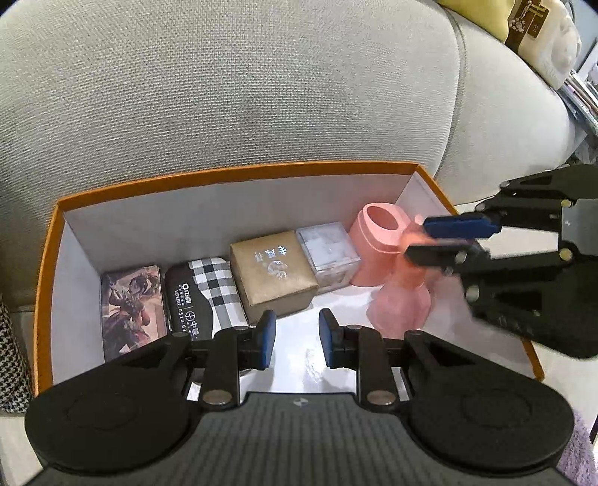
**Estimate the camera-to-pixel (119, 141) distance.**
Approx. 5.9 inches.

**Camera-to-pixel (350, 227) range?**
Approx. 10.1 inches.

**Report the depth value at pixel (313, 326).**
Approx. 9.0 inches.

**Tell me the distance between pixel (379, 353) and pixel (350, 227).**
Approx. 7.3 inches.

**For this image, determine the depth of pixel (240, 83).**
Approx. 6.6 inches.

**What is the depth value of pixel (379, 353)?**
Approx. 3.1 inches.

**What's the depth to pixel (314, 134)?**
Approx. 8.5 inches.

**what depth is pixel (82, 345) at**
Approx. 4.9 inches.

